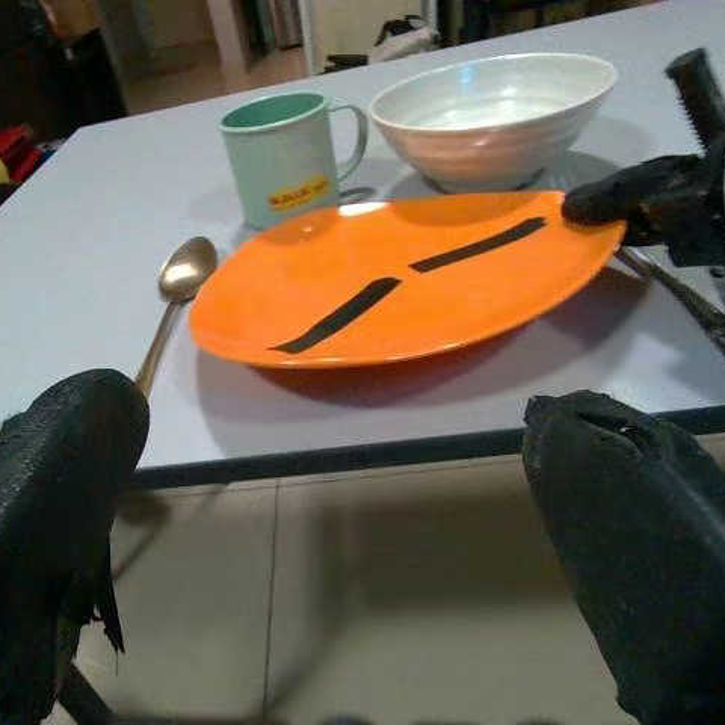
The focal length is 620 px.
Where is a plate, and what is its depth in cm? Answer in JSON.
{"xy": [373, 283], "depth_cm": 36.6}
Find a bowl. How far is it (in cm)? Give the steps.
Location: (511, 132)
Edges: (388, 143), (599, 106)
Size in the image = √((599 − 388)² + (143 − 106)²) = 214 px
Physical size ≈ 13.0 cm
Depth = focal length × physical size ÷ size in the image = 620 × 13.0 ÷ 214 = 37.7 cm
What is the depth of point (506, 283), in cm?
32.3
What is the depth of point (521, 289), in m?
0.313
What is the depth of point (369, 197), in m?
0.478
